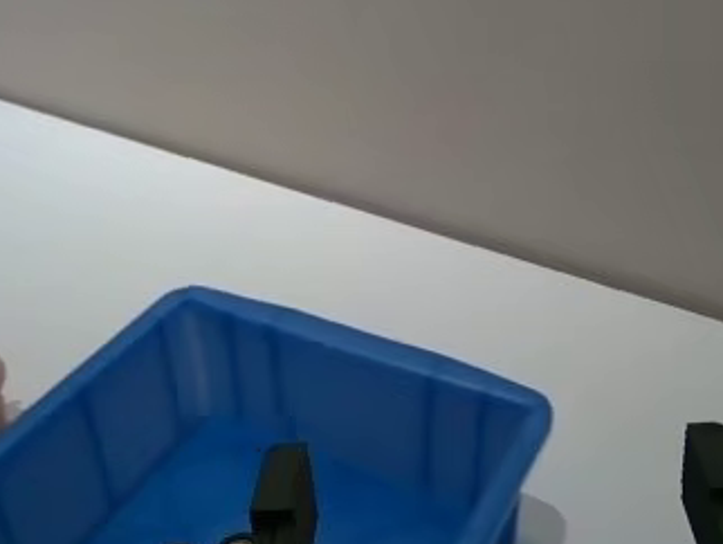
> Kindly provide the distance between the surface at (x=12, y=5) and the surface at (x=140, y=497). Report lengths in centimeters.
I'd say 43.7 centimeters.
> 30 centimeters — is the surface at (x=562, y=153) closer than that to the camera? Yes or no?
No.
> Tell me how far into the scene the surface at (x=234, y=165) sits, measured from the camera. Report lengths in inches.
24.9 inches from the camera.
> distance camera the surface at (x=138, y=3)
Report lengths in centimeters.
Somewhere near 61.0 centimeters.
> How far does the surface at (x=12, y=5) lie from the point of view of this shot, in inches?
Maybe 26.5 inches.
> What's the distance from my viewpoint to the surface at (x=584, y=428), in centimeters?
Around 42.4 centimeters.
